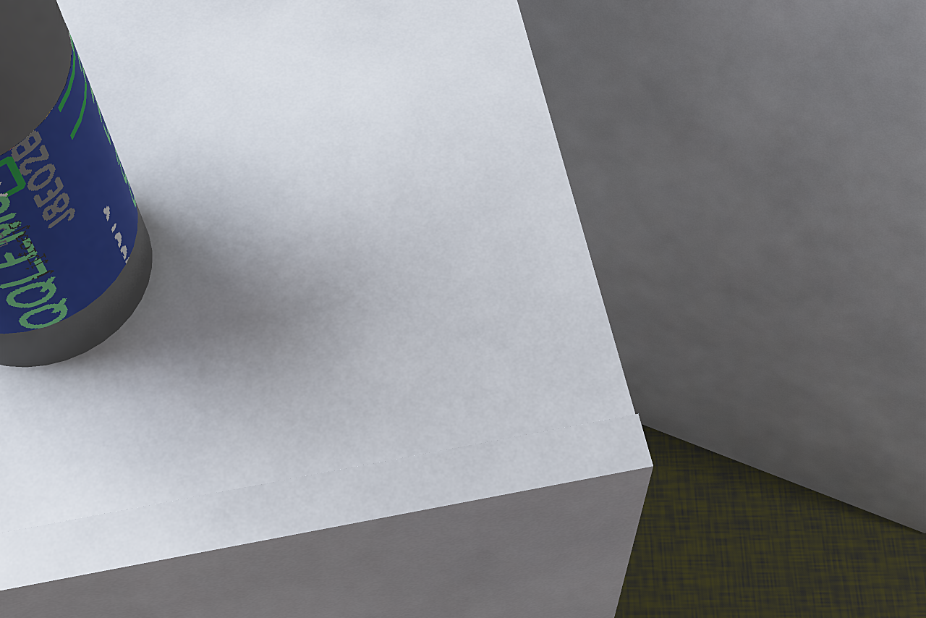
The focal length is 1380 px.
Which object has the greater depth, the spot at pixel (533,143) or the spot at pixel (51,133)? the spot at pixel (533,143)
Depth-wise, which is further back, the spot at pixel (446,67) or the spot at pixel (644,425)? the spot at pixel (644,425)
Is the spot at pixel (878,420) at less than 50cm from the camera? Write 1 for yes and 0 for no. 0
How far is the spot at pixel (685,335) from me, looking through this camera? [cm] 82.6cm
Range to the spot at pixel (448,551)? [cm] 29.9cm
Calculate the distance from the spot at pixel (644,425) to the spot at pixel (878,420). [cm] 18.0cm
